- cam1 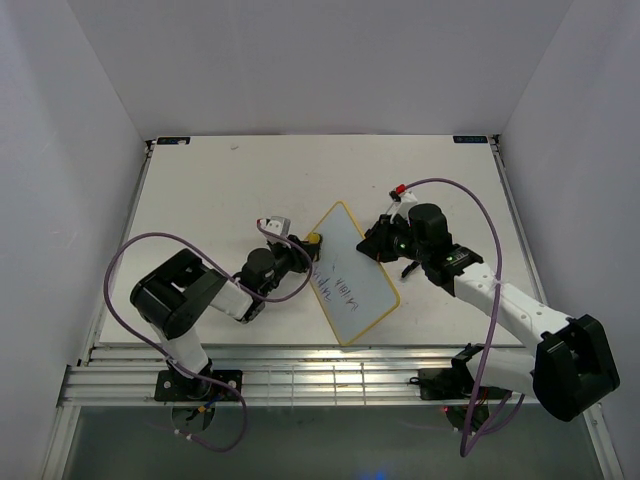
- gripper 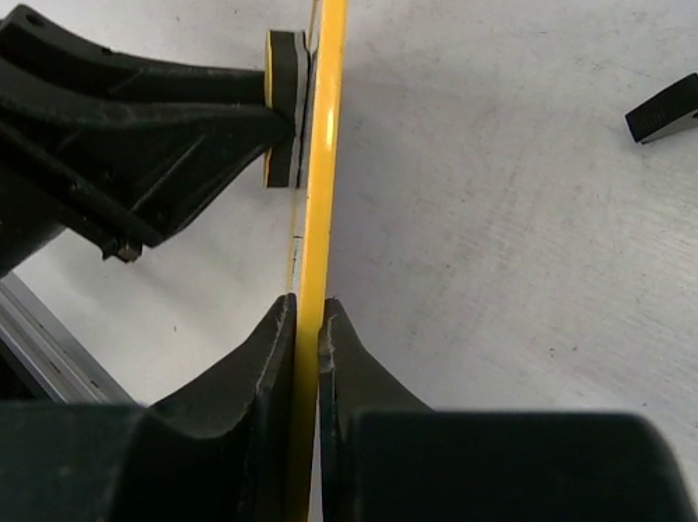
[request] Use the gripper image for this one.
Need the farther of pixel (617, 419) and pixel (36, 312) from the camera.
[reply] Pixel (36, 312)
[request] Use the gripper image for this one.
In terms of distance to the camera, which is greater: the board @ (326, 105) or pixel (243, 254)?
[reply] Pixel (243, 254)
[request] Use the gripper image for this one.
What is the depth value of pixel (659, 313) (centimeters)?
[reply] 23.2 centimeters
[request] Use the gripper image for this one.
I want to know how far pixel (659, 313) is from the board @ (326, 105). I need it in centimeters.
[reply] 18.5 centimeters
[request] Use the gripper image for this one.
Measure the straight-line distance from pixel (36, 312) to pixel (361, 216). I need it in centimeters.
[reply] 33.2 centimeters
